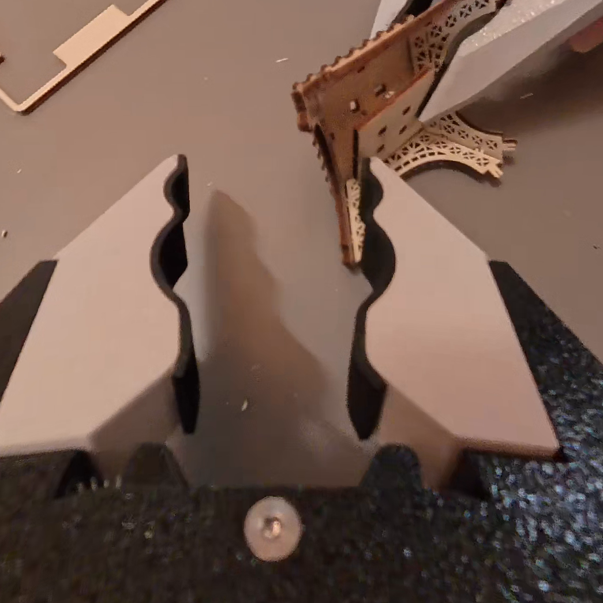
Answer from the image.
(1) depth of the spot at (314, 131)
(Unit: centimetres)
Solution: 12.4
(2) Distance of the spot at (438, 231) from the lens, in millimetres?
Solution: 103
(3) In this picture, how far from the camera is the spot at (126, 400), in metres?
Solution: 0.070
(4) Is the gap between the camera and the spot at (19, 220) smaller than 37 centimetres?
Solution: yes
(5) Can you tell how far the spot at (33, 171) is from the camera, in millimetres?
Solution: 168
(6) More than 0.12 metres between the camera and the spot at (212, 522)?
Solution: no
